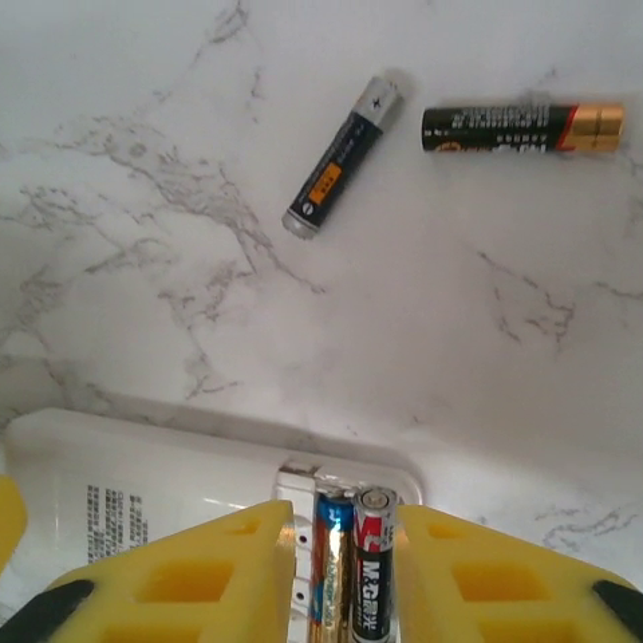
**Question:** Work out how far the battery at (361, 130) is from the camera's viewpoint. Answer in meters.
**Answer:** Roughly 0.127 meters from the viewpoint.

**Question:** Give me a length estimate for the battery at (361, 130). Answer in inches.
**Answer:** It's about 1.7 inches long.

